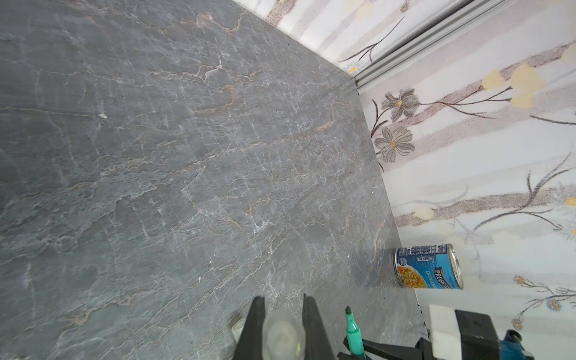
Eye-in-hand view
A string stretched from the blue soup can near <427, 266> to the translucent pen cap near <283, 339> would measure 51 centimetres.
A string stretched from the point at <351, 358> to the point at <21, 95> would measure 35 centimetres.
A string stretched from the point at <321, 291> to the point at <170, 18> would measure 36 centimetres.
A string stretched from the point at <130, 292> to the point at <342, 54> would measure 63 centimetres.
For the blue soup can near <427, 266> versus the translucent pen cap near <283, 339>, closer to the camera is the translucent pen cap.
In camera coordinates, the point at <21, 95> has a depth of 14 centimetres.
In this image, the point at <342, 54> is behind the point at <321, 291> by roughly 28 centimetres.
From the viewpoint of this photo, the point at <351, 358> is 24 centimetres away.
